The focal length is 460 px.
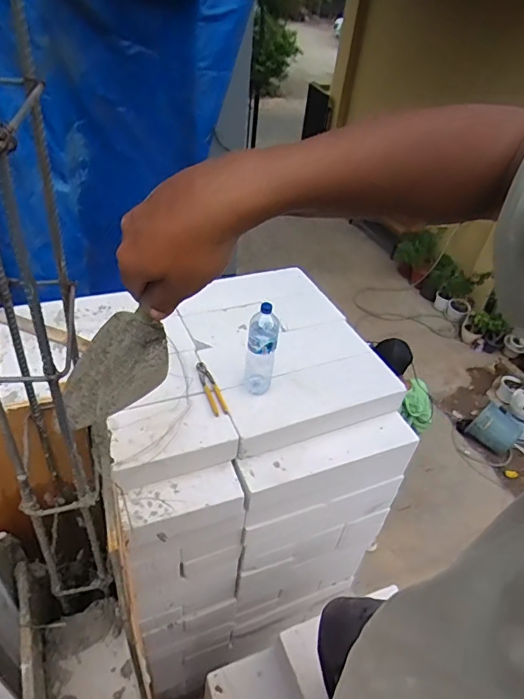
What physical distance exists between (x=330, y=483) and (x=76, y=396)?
42.72 inches

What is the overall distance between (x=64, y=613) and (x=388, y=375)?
45.53 inches

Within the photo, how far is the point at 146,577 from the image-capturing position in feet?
4.398

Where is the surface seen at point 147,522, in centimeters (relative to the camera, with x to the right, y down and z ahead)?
(-29.0, 43.8, 117.4)

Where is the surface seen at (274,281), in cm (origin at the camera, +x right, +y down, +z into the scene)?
(5.1, -26.7, 182.7)

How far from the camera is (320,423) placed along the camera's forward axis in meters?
1.397

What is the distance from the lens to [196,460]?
1307mm

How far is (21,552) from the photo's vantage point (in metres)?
0.706

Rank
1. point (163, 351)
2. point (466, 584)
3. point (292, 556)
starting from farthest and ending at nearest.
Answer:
point (292, 556) → point (163, 351) → point (466, 584)

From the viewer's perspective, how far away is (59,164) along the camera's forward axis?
2570mm

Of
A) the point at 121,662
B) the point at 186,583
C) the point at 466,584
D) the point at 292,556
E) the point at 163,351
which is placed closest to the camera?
the point at 466,584

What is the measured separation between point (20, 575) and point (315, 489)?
0.987 metres

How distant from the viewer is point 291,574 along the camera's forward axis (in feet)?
5.656

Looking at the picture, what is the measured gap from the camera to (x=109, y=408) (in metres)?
0.505

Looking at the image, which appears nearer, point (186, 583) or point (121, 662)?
point (121, 662)

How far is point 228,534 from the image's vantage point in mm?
1381

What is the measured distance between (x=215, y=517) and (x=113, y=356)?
2.928 feet

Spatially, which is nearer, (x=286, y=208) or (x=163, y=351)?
(x=286, y=208)

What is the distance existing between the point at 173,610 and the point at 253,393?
805mm

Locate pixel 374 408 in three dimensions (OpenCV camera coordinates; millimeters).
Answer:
(358, 187, 1473)

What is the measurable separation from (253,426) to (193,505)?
269mm

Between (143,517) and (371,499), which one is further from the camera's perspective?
(371,499)

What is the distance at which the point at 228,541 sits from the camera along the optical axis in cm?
141.1
